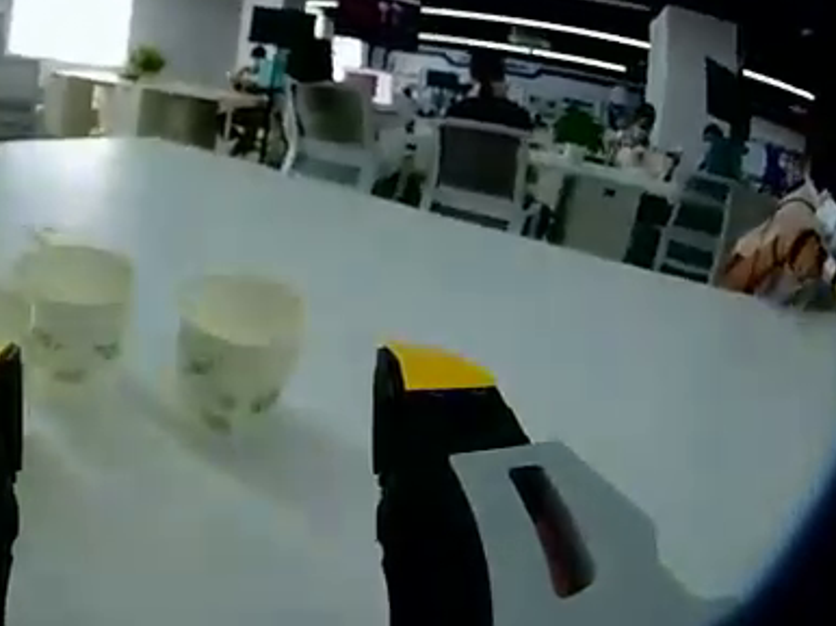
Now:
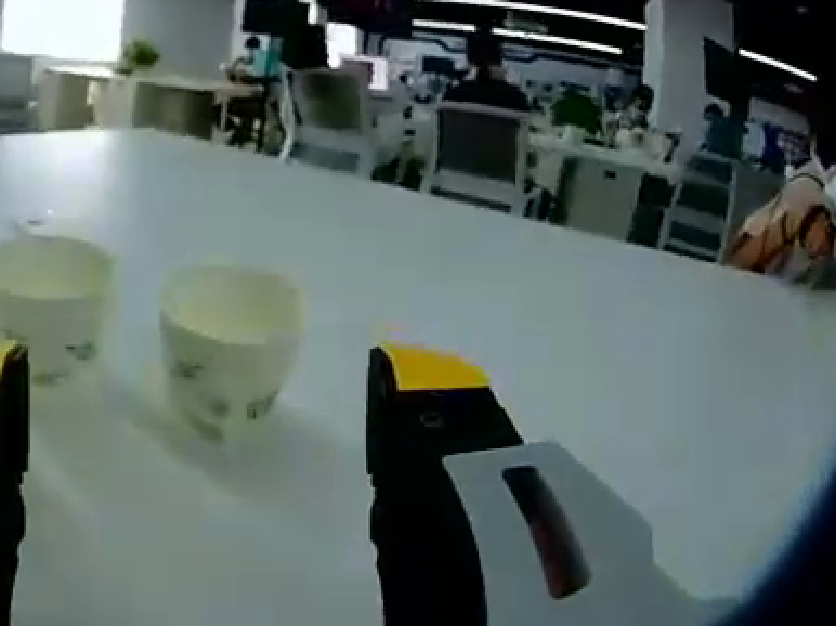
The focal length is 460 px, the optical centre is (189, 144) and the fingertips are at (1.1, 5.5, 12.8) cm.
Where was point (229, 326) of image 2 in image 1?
[236, 328]
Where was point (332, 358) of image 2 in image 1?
[333, 365]
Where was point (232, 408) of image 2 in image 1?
[238, 402]
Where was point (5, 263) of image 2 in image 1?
[39, 271]
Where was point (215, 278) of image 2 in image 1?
[219, 285]
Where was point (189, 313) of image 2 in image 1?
[206, 316]
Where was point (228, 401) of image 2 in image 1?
[235, 396]
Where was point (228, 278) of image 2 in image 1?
[231, 285]
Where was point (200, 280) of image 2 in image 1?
[207, 287]
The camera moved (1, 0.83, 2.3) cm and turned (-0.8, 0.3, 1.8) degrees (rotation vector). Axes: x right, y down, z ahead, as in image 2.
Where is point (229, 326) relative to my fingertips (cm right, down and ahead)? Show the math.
Same point in image 1: (236, 328)
Lens distortion: too large to triangulate
Estimated depth ~ 20.2 cm
Right of the camera ~ 1.9 cm
Down from the camera ~ 8.5 cm
Offset = (right, down, depth) - fingertips = (1.9, 8.5, 20.2) - (1.1, 5.5, 12.8) = (0.8, 3.0, 7.4) cm
If I closed now, would that point be between the fingertips? no
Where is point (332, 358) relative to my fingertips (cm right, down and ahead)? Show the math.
Same point in image 1: (333, 365)
Lens distortion: too large to triangulate
Estimated depth ~ 27.8 cm
Right of the camera ~ 9.7 cm
Down from the camera ~ 14.6 cm
Offset = (right, down, depth) - fingertips = (9.7, 14.6, 27.8) - (1.1, 5.5, 12.8) = (8.6, 9.1, 15.0) cm
If I closed now, would that point be between the fingertips? no
